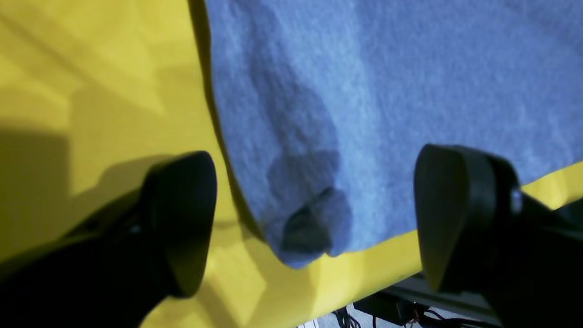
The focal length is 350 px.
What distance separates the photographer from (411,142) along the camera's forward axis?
21.0 centimetres

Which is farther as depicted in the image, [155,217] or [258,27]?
[258,27]

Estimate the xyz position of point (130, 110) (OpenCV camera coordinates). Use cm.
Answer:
(-6.1, -2.0, 14.1)

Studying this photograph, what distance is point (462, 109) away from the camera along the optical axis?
0.788 feet

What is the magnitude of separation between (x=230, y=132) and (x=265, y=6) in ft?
0.201

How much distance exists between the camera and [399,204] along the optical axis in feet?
0.636

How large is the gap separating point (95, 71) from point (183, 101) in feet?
0.104

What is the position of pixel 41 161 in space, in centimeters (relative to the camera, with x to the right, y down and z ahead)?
(-8.5, 0.0, 12.7)

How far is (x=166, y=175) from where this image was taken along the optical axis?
3.21 inches

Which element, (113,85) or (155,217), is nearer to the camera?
(155,217)

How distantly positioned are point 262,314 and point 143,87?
4.19 inches

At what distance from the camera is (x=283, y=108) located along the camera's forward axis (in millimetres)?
161

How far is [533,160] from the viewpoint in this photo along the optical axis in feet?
0.891

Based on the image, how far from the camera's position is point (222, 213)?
0.151 meters

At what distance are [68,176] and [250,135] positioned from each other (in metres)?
0.068

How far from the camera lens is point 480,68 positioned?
0.256m

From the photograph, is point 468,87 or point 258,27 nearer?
point 258,27

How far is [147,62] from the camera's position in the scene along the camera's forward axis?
147 mm

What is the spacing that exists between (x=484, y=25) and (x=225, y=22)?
208 mm

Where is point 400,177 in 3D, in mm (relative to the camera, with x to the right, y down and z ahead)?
(64, 8, 198)

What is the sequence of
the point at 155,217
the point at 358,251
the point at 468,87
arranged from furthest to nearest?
1. the point at 468,87
2. the point at 358,251
3. the point at 155,217

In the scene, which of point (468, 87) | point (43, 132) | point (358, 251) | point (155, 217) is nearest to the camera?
point (155, 217)

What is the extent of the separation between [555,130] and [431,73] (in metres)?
0.162
